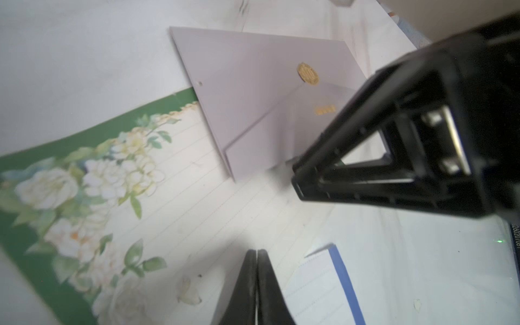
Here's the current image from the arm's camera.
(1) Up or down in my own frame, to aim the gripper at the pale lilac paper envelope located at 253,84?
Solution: up
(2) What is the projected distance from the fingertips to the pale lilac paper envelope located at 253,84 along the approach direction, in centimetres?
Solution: 8.6
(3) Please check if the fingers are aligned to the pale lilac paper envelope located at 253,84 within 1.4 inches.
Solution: Nope
